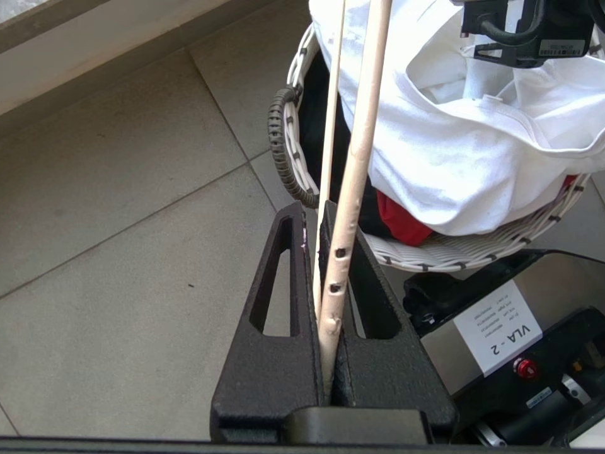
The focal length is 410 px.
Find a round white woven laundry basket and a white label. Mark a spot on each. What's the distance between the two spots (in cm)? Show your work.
Round white woven laundry basket: pixel (447, 254), depth ≈ 49.9 cm
White label: pixel (498, 325), depth ≈ 57.4 cm
Difference across the image ≈ 14.7 cm
Depth difference = 57.4 - 49.9 = 7.5 cm
Total distance = sqrt(difference across the image^2 + depth difference^2) = sqrt(14.7^2 + 7.5^2) = 16.5 cm
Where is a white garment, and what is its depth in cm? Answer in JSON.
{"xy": [492, 128], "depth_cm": 38.4}
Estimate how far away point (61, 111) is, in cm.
75.5
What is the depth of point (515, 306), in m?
0.58
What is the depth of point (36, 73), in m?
0.61
